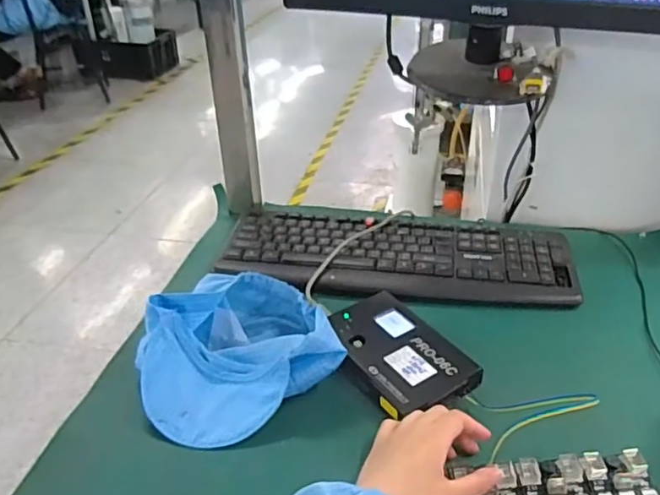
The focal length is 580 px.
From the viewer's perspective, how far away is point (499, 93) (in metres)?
0.600

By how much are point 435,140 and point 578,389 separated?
1471mm

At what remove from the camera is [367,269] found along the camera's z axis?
2.293ft

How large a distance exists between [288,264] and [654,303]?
44.3cm

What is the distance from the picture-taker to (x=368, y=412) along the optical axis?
1.803 ft

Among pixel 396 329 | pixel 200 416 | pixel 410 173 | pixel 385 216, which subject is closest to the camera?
pixel 200 416

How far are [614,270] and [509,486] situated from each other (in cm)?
36.9

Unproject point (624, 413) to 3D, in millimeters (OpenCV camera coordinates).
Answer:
(279, 158, 529)

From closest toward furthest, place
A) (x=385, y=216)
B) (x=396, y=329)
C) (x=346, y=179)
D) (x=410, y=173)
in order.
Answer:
(x=396, y=329)
(x=385, y=216)
(x=410, y=173)
(x=346, y=179)

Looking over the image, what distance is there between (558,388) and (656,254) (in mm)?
300

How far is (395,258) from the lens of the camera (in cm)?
71.2

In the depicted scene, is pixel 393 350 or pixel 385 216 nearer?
pixel 393 350

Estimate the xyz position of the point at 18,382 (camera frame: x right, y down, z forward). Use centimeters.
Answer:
(-82.6, 36.0, 163.2)

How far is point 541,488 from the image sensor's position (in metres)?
0.465

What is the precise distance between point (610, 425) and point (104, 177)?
2.451m

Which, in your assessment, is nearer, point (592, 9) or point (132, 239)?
point (592, 9)

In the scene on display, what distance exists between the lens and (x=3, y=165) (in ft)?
8.528

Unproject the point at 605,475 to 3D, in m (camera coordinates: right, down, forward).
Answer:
(0.231, 0.191, 0.467)

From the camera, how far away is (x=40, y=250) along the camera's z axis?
205.8 cm

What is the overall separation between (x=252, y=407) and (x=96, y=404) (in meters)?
0.148

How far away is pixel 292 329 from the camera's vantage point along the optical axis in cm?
63.5

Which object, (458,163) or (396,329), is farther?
(458,163)

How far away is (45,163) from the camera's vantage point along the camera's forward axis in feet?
8.749
